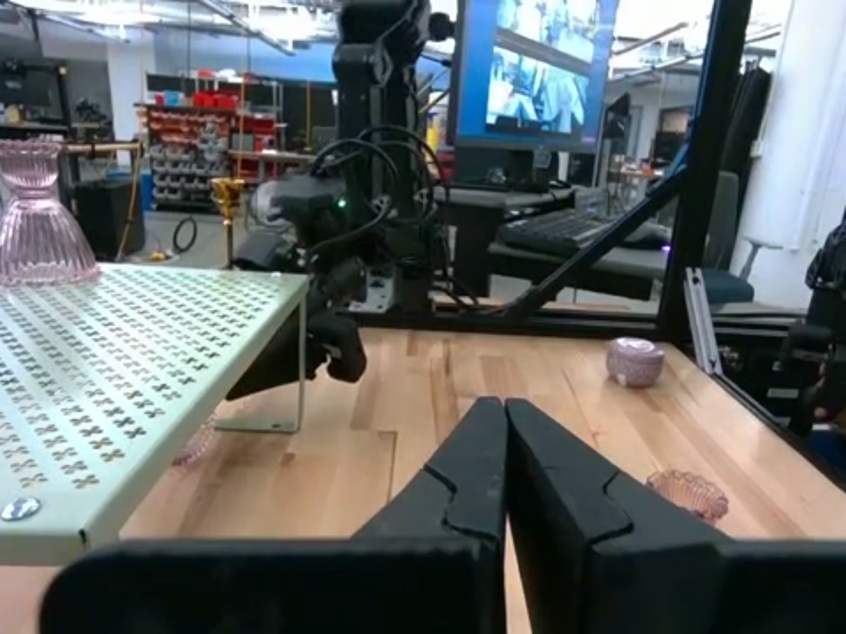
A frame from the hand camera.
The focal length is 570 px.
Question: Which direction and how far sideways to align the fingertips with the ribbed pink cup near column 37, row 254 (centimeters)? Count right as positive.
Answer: -25.9

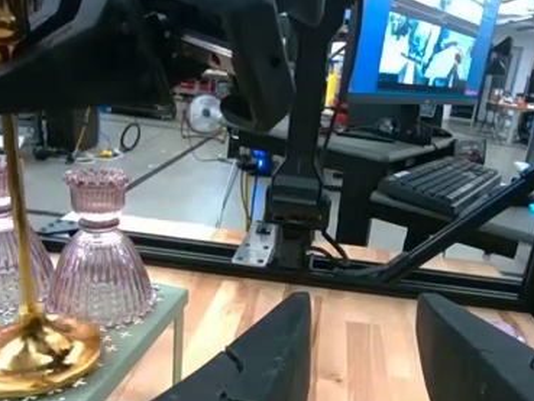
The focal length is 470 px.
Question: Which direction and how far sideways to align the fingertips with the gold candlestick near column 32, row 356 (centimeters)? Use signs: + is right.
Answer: -16.2

